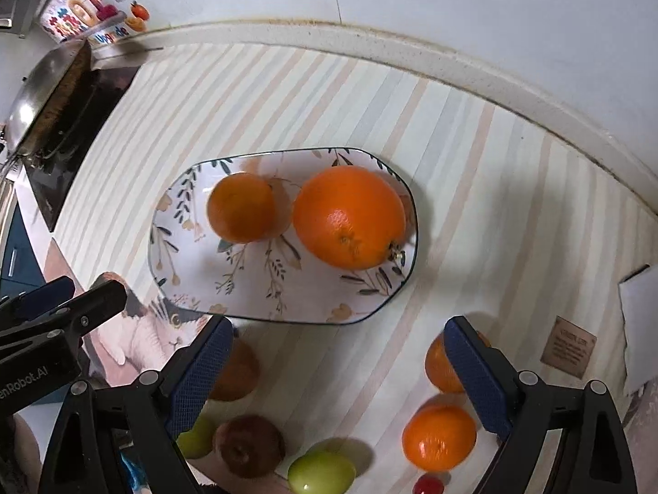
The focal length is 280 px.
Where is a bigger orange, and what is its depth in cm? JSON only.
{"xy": [349, 217], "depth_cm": 18.3}
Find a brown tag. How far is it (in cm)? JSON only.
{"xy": [568, 347], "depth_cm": 20.2}
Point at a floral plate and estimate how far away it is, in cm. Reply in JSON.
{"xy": [257, 291], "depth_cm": 25.3}
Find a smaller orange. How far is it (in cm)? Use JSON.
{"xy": [243, 207], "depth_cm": 22.5}
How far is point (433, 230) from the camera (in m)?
0.253
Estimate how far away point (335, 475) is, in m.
0.175
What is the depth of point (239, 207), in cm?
22.4
